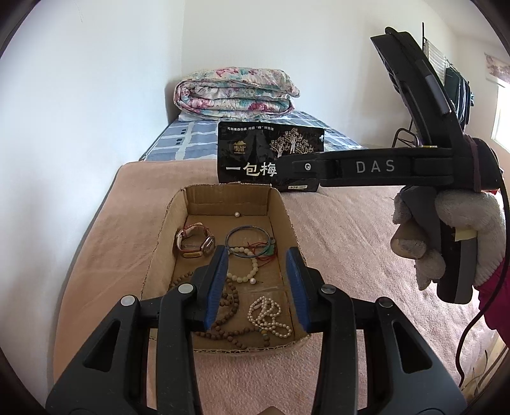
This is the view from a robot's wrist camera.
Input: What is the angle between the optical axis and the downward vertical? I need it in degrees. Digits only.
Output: 52
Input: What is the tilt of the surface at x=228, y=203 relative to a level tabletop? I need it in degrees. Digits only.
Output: 74
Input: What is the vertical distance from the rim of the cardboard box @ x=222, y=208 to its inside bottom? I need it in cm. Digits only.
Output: 5.5
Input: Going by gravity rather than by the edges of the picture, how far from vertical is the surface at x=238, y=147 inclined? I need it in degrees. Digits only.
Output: 23
